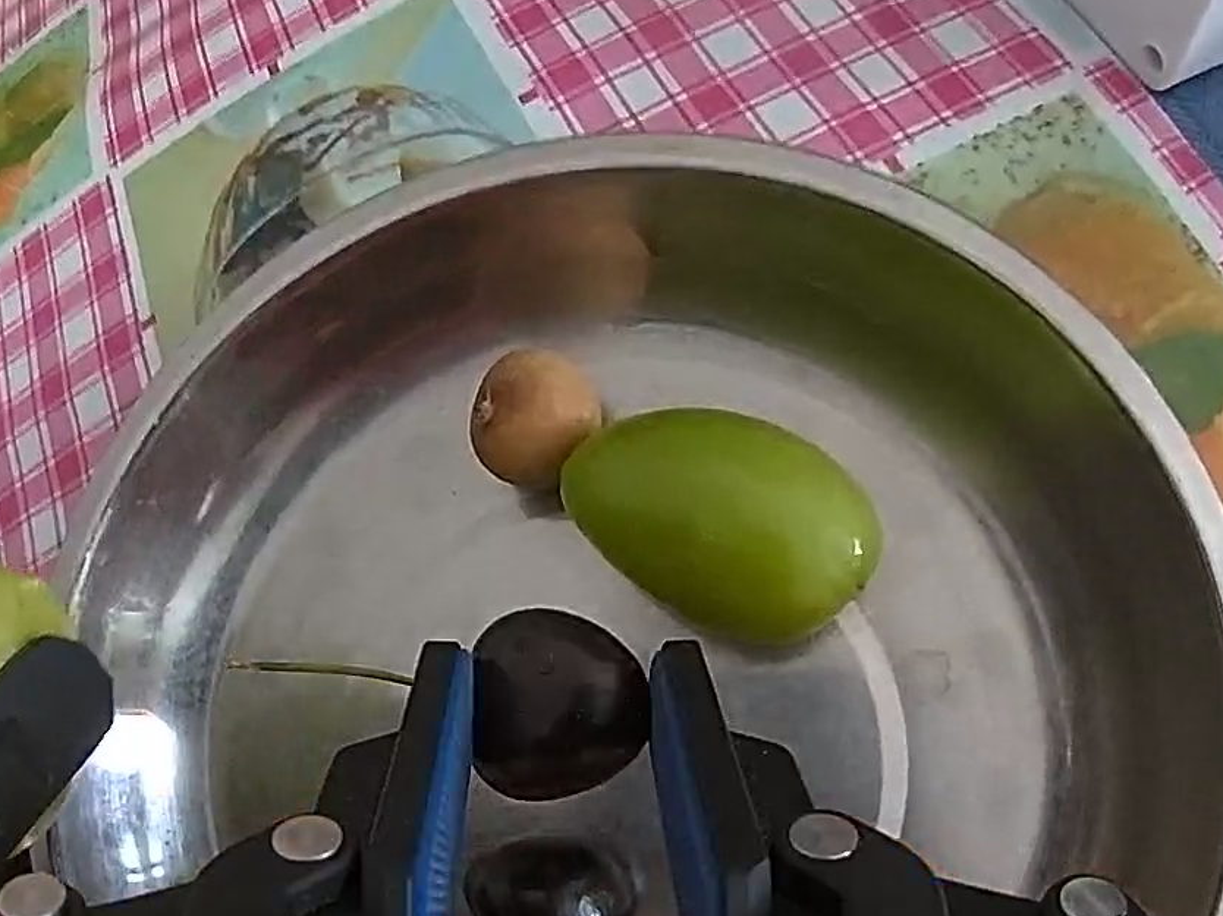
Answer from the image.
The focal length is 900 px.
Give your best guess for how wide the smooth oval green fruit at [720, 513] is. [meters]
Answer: around 0.035m
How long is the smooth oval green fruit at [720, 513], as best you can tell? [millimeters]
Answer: around 51mm
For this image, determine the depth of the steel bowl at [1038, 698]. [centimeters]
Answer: around 14.5cm
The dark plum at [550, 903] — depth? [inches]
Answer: around 5.5in
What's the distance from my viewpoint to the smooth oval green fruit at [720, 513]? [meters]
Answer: around 0.141m
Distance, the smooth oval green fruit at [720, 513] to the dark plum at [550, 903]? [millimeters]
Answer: around 72mm
